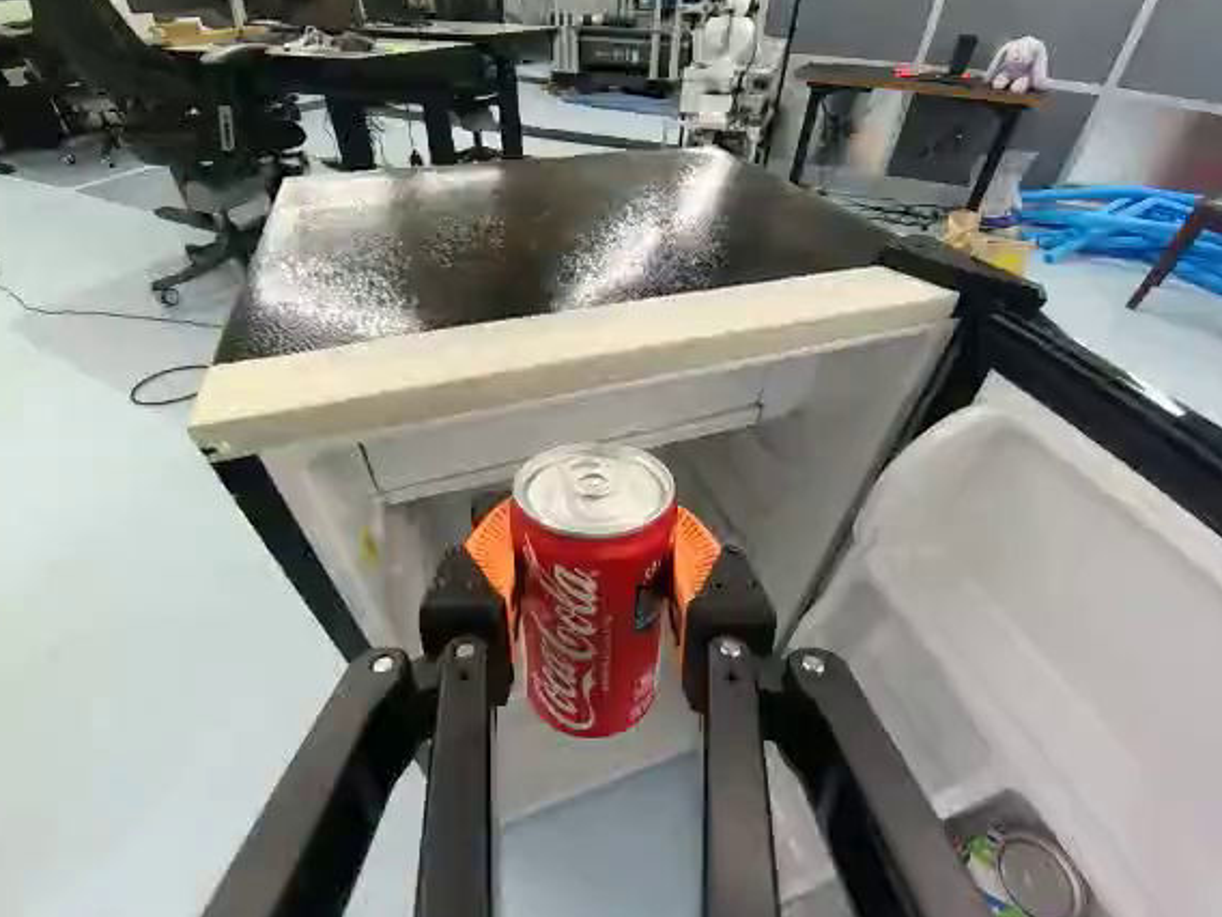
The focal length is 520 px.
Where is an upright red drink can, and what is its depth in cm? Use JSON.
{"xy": [592, 625], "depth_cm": 18.1}
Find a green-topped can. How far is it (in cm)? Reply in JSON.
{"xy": [1031, 879], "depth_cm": 31.1}
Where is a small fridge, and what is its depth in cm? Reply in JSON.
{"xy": [597, 364], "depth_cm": 27.2}
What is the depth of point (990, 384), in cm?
32.1
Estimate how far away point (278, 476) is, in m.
0.26
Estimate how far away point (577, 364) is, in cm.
26.8
